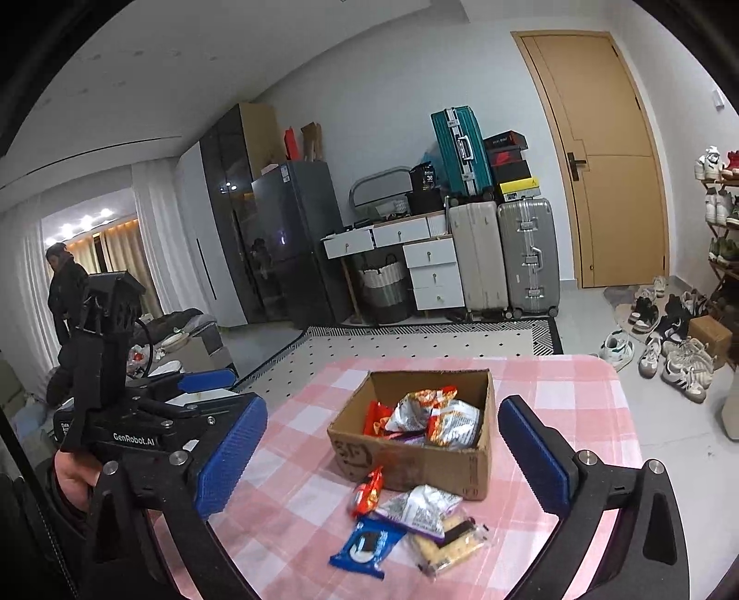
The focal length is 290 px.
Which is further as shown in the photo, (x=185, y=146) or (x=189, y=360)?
(x=185, y=146)

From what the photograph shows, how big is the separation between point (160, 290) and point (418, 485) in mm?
4074

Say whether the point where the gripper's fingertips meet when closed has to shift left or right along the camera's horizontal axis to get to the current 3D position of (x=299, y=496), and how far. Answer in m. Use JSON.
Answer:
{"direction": "left", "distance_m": 0.138}

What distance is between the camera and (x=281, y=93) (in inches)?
90.92

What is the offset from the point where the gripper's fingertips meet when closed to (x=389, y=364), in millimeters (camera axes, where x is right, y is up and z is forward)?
(17, -86, 629)

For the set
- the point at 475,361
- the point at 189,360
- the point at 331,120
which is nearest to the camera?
the point at 475,361

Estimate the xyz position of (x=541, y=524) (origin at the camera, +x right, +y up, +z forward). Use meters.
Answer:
(0.198, -0.257, 0.243)

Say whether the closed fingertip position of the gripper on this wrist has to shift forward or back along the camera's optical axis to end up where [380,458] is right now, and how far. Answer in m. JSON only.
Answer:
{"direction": "forward", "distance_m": 0.210}

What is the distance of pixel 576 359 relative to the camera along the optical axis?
0.528 m

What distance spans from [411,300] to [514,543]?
87.97 inches

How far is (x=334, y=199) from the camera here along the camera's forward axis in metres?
2.573

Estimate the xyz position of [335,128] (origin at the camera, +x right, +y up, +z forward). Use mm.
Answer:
(-466, 1865, 2291)

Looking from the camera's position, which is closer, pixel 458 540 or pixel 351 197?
pixel 458 540

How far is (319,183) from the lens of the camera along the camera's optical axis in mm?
2413

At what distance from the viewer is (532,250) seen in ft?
5.377

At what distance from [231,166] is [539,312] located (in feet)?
10.874

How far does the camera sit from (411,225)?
77.64 inches

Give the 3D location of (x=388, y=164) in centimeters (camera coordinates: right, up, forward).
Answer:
(4.8, 137.6, 225.9)

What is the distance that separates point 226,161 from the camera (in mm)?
2501

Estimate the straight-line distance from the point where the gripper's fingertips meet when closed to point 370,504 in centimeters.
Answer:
26.4

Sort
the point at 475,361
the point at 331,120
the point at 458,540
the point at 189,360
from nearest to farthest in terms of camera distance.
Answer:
the point at 458,540, the point at 475,361, the point at 189,360, the point at 331,120

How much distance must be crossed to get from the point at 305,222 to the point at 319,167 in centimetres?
61.5

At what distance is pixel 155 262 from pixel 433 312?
3.600 metres

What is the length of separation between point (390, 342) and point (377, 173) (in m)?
1.496

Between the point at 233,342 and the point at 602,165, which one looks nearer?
the point at 602,165

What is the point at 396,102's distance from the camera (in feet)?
6.458

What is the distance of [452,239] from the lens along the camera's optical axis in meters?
1.884
